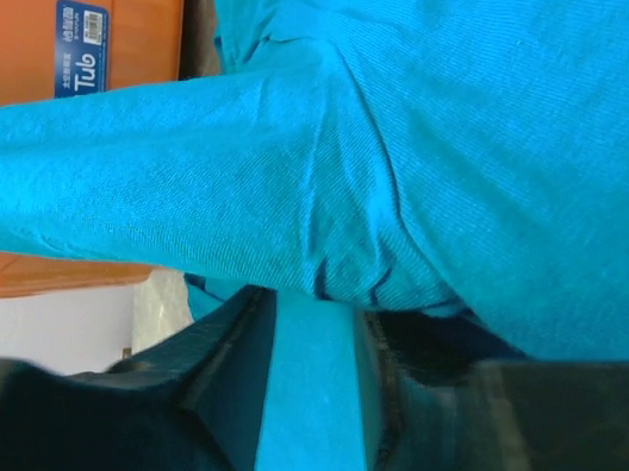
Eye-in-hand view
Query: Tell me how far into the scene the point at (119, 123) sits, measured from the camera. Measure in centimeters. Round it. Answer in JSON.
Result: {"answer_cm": 13}
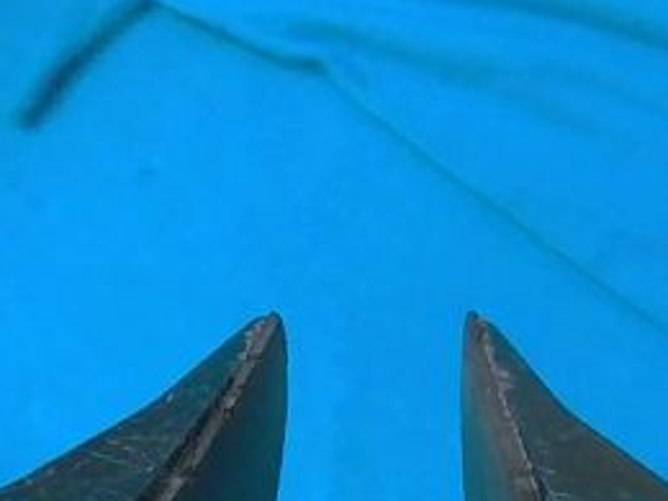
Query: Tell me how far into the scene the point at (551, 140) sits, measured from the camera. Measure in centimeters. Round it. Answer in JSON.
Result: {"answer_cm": 32}
